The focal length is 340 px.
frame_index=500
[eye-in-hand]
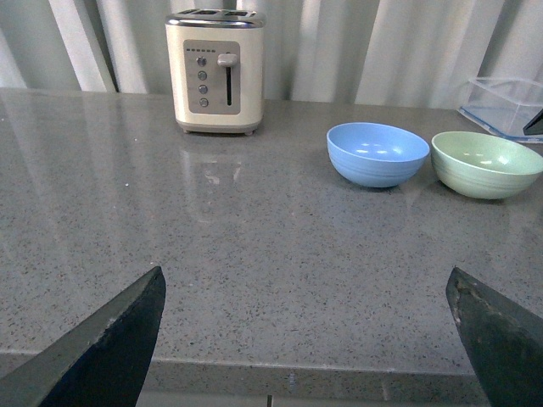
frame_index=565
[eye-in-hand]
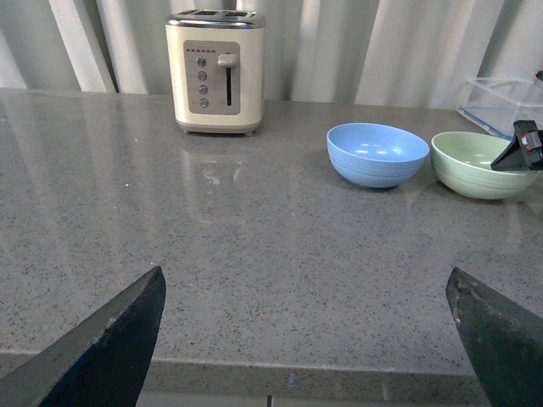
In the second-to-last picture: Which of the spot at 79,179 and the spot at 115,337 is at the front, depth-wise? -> I'd say the spot at 115,337.
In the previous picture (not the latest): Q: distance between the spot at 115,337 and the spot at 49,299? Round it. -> The distance is about 0.25 meters.
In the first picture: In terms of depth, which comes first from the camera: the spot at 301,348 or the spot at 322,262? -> The spot at 301,348 sits closer.
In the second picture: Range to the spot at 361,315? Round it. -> Somewhere near 0.27 meters.
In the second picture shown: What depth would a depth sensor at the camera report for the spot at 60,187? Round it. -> Close to 0.43 meters.
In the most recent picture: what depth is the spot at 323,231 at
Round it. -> I'd estimate 0.37 meters.
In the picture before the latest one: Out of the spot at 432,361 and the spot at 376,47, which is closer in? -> The spot at 432,361.
